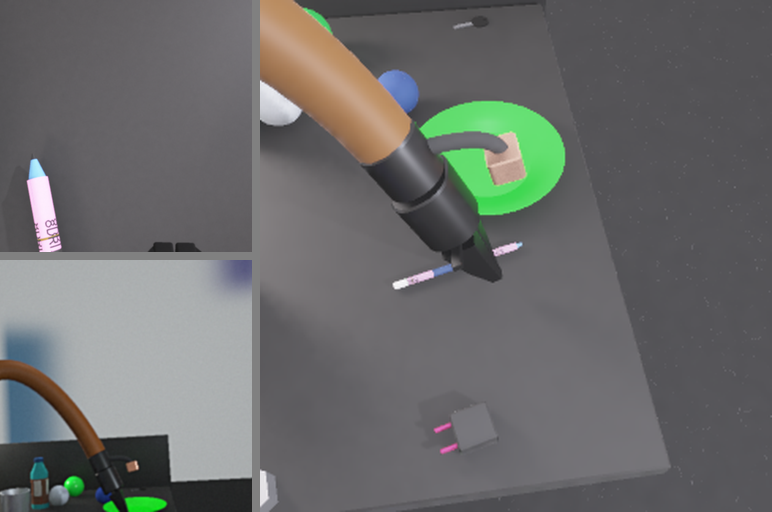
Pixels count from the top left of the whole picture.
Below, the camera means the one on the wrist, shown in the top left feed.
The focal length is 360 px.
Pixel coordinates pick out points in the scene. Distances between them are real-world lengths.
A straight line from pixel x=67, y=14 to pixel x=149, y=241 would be 10.1 cm long.
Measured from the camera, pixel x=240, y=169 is 15.1 cm away.
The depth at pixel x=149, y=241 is 14.0 cm.
